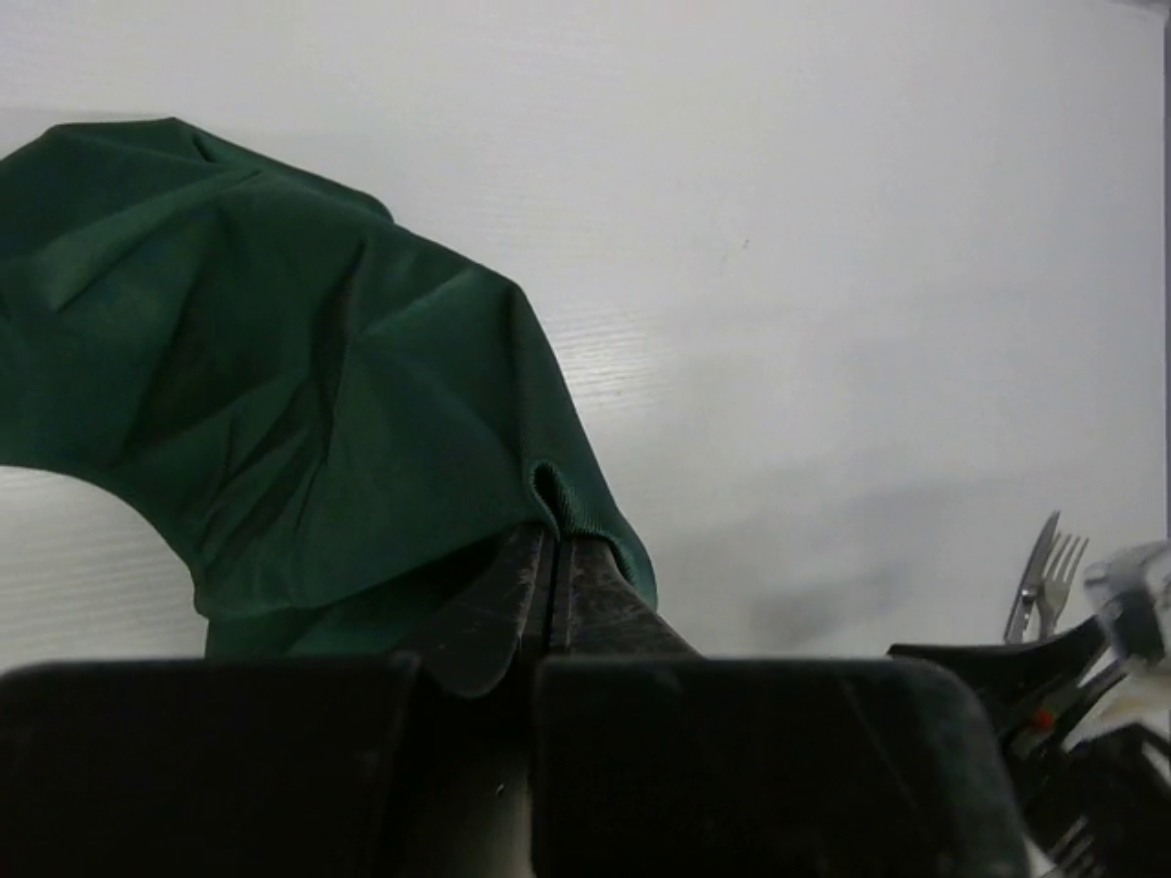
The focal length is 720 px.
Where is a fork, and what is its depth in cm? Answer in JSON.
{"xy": [1067, 549], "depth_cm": 57.5}
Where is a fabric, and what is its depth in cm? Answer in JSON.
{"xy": [332, 406], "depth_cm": 27.3}
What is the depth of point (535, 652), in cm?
7.9
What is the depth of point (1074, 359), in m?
0.565
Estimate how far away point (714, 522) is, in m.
0.418
